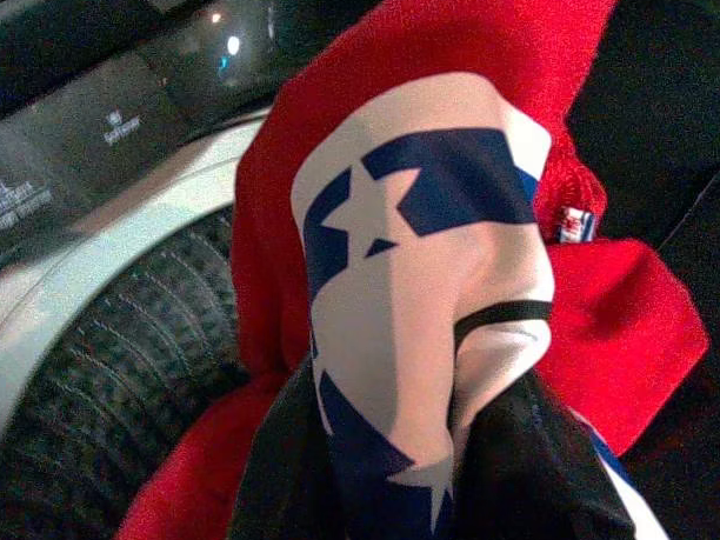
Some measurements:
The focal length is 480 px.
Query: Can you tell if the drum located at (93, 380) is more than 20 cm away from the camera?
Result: yep
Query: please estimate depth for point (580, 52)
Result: About 0.073 m.
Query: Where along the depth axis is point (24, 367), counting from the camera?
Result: Point (24, 367) sits about 0.332 m away.
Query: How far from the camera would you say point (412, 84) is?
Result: It's about 0.065 m away.
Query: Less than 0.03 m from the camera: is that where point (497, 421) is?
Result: nope
